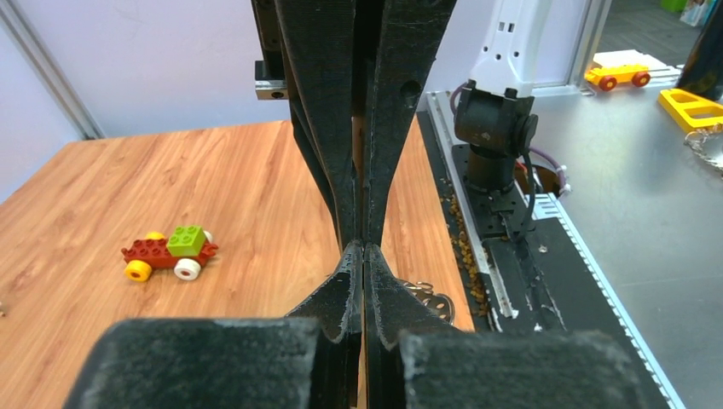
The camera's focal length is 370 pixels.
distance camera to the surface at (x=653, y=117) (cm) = 61
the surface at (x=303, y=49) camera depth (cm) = 11
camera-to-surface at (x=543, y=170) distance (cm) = 54
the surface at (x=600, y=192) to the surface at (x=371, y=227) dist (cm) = 46
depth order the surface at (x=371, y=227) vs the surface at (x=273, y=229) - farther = surface at (x=273, y=229)
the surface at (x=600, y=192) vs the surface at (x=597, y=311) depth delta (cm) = 13
